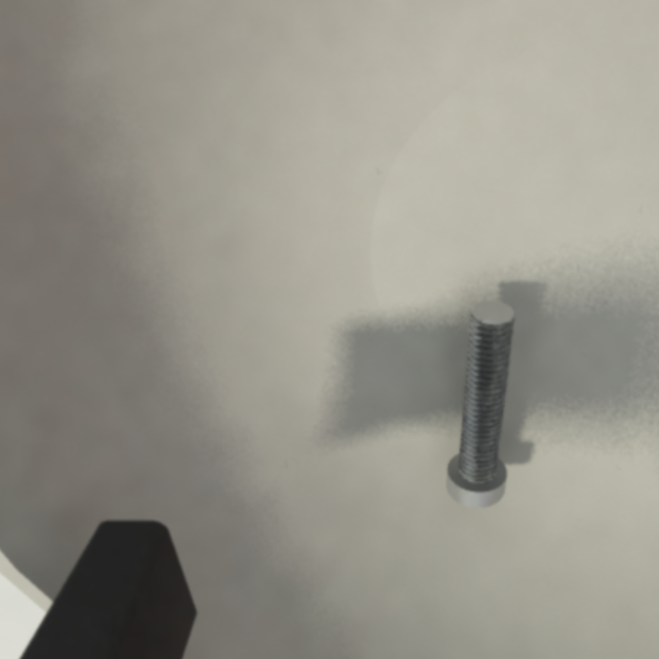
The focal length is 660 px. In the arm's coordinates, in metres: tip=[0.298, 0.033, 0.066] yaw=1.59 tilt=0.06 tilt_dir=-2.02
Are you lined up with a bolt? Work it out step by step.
Bolt: pixel (483, 408)
Going straight down, the gripper lands at: (468, 422)
Gap right in the image ≈ 0.002 m
Gap up in the image ≈ 0.005 m
Image right, in the arm's axes = (cos(yaw), sin(yaw)) = (cos(1.59), sin(1.59)) = (-0.019, 1.000)
Image up, in the arm's axes = (-sin(yaw), cos(yaw)) = (-1.000, -0.019)
Move = gap right × image right + gap up × image up = 0.002 × (-0.019, 1.000) + 0.005 × (-1.000, -0.019) = (-0.005, 0.002) m
Goal = tip + move = (0.298, 0.033) + (-0.005, 0.002) = (0.293, 0.035) m
Length of the move = √((-0.005)² + 0.002²) = 0.005 m
Lined up (within 0.02 m)? 0.005 < 0.02, so yes
